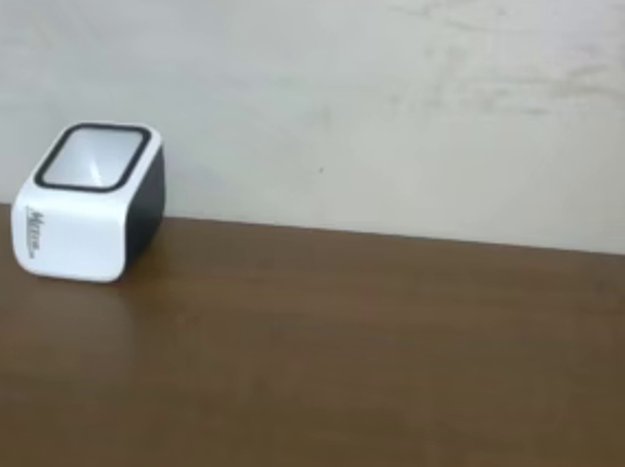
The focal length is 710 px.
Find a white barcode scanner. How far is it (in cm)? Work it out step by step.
Position in the image: (86, 209)
Edge pixels: (14, 202), (163, 202)
Span in pixels = 163 − 14 = 149 px
Actual span ≈ 11.5 cm
Depth = focal length × actual span / span in pixels = 710 × 11.5 / 149 = 54.8 cm
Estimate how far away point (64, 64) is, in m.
0.61
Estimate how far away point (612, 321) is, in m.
0.50
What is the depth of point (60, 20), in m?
0.59
